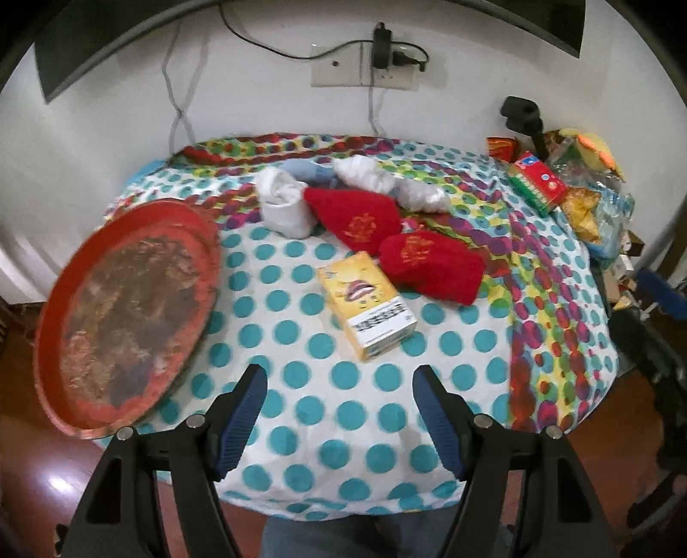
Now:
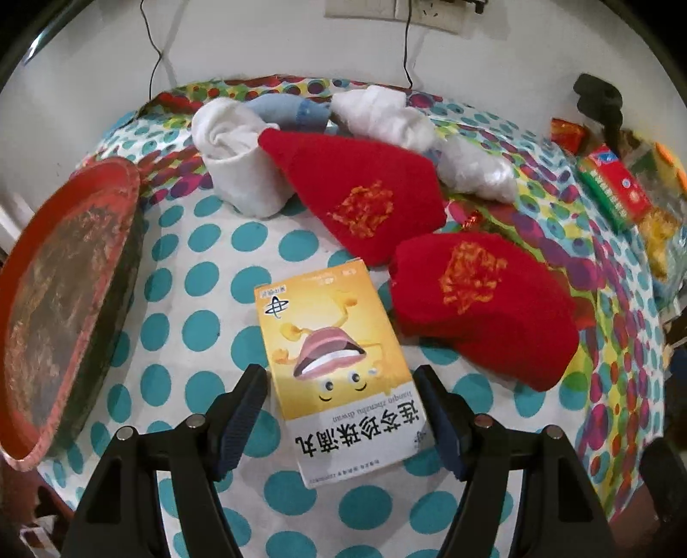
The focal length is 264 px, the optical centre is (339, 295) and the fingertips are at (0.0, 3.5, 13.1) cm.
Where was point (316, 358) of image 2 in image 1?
[355, 292]
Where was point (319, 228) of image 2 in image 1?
[335, 241]
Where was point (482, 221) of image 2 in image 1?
[427, 226]
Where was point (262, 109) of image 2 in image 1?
[293, 172]
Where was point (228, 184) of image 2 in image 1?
[279, 219]
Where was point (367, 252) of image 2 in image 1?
[364, 248]
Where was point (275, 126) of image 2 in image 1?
[306, 184]
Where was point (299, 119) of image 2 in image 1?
[317, 179]
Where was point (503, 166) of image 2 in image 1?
[439, 191]
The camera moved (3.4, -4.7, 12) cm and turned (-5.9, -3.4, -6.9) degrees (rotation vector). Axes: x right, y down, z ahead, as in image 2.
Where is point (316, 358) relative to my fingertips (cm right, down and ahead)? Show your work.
Match in image 1: (355, 292)
Lens distortion: small
Corrected for the turn = (355, 292) rotated by (5.9, 3.4, 6.9) degrees = (373, 268)
Parallax in y = 268 − 358 = -90 px
Pixels from centre = 268 − 295 = -27 px
Depth = (focal length × move down − pixels from centre × move ahead) / parallax = (264 × (-4.7) − (-27) × 12) / (-90) = (-1240.8 − (-324)) / (-90) = -916.8 / (-90) = 10.2 cm
Right of the camera = (x − centre x) × depth / focal length = (316 − 339) × 10.2 / 264 = -0.9 cm
Down from the camera = (y − centre y) × depth / focal length = (358 − 295) × 10.2 / 264 = 2.4 cm
Offset = (right, down, depth) − fingertips = (-0.9, 2.4, 10.2) − (0.0, 3.5, 13.1) = (-0.9, -1.1, -2.9) cm
If I closed now, would that point be between the fingertips? maybe
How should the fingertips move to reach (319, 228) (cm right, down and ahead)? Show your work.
Match in image 1: (335, 241)
Lens distortion: small
Corrected for the turn = (335, 241) rotated by (5.9, 3.4, 6.9) degrees = (359, 213)
Parallax in x = 359 − 319 = 40 px
Pixels from centre = 359 − 339 = 20 px
Depth = (focal length × move right − pixels from centre × move ahead) / parallax = (264 × 3.4 − 20 × 12) / 40 = (897.6 − 240) / 40 = 657.6 / 40 = 16.4 cm
Right of the camera = (x − centre x) × depth / focal length = (319 − 339) × 16.4 / 264 = -1.2 cm
Down from the camera = (y − centre y) × depth / focal length = (228 − 295) × 16.4 / 264 = -4.2 cm
Offset = (right, down, depth) − fingertips = (-1.2, -4.2, 16.4) − (0.0, 3.5, 13.1) = (-1.2, -7.7, 3.3) cm
If I closed now, would that point be between the fingertips? no
